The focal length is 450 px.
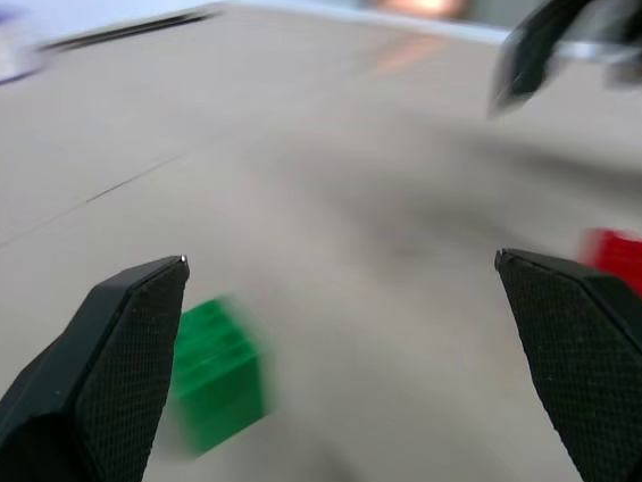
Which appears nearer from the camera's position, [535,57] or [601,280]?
[601,280]

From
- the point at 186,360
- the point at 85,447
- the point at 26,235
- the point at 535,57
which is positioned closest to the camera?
the point at 85,447

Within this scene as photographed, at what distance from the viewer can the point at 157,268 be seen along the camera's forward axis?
0.286ft

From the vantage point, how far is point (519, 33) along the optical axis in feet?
0.631

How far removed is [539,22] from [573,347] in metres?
0.164

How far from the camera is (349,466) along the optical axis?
154 mm

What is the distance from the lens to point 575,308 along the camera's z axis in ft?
0.250

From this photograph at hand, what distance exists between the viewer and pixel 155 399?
0.078 meters

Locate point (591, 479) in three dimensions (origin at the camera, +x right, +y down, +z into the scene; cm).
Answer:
(4.3, 3.8, 7.1)

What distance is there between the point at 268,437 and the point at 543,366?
11.3 cm

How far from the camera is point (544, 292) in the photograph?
3.37 inches

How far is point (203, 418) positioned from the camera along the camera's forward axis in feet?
0.479

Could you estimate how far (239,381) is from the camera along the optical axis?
148 mm

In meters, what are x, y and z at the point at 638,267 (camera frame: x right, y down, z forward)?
(0.128, 0.011, 0.184)

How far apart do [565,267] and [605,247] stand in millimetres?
132

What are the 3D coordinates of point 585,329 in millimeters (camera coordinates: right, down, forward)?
(43, 14, 73)

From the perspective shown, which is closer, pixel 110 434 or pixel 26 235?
pixel 110 434

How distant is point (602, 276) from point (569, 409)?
0.077 feet

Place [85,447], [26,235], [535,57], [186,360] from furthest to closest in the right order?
[26,235] > [535,57] > [186,360] > [85,447]

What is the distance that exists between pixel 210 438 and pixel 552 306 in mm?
123

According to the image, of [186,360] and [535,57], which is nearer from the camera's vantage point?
[186,360]

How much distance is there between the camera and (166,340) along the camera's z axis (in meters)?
0.085
